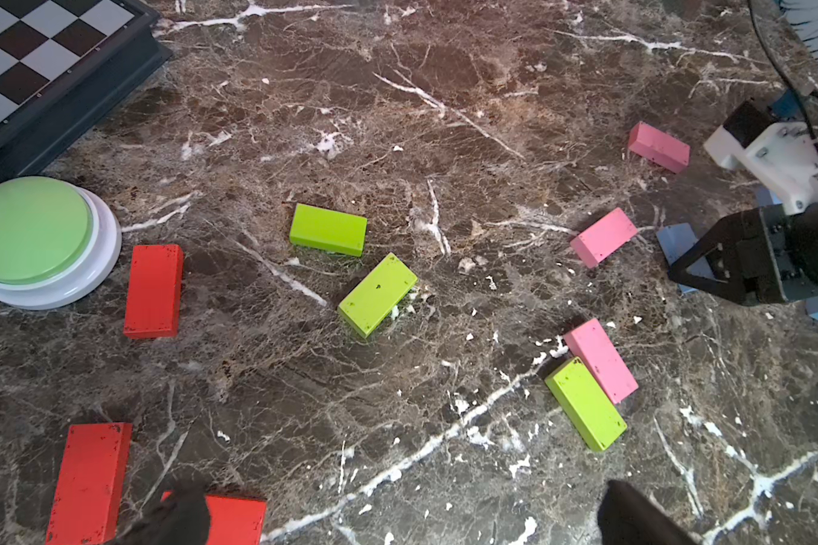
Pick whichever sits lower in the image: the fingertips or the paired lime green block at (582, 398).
The fingertips
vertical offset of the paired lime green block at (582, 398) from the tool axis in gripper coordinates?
0.133 m down
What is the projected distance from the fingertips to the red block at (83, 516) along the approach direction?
Approx. 0.085 m
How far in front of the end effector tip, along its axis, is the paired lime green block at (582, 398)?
Approx. 0.175 m
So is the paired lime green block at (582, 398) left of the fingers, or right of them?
Right
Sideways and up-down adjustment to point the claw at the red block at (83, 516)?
0.181 m left, 0.132 m down
